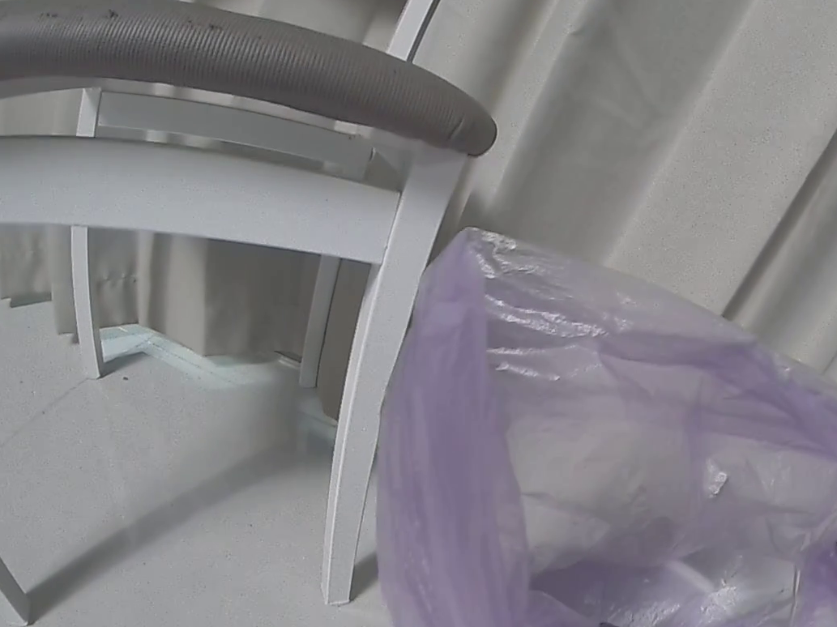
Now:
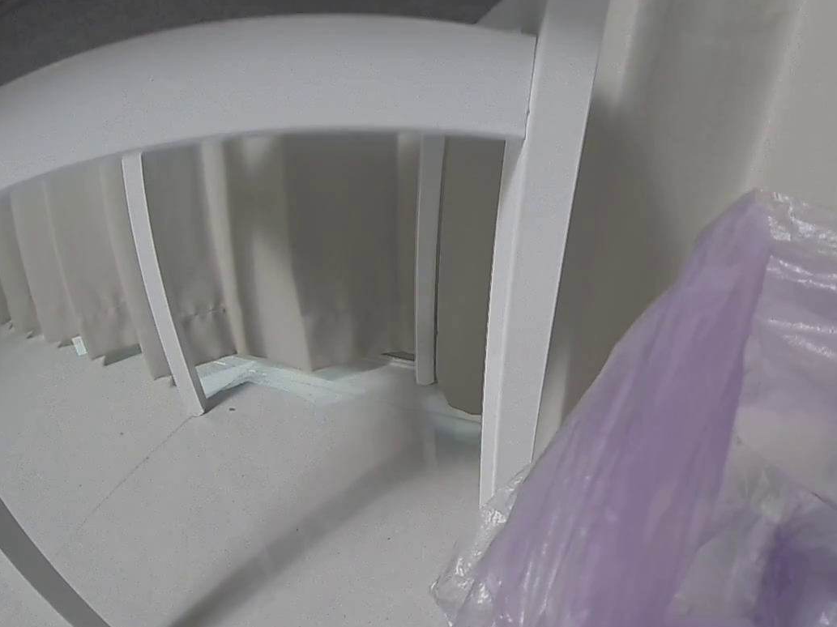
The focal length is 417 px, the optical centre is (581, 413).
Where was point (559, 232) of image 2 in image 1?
[399, 330]
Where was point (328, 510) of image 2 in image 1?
[201, 491]
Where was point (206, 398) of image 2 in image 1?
[103, 362]
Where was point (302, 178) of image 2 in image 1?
hidden
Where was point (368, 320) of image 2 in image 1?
[264, 318]
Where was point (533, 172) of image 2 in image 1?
[384, 290]
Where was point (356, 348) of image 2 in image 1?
[249, 342]
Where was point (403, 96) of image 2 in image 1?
[299, 224]
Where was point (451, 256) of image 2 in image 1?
[347, 282]
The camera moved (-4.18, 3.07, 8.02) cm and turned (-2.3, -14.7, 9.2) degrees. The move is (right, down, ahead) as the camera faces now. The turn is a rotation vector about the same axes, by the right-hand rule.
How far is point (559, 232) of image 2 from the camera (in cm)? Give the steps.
In image 1: (399, 330)
Lens distortion: too large to triangulate
Depth ≈ 16.5 cm
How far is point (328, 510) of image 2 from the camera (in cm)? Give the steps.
In image 1: (201, 491)
Lens distortion: too large to triangulate
Depth ≈ 39.1 cm
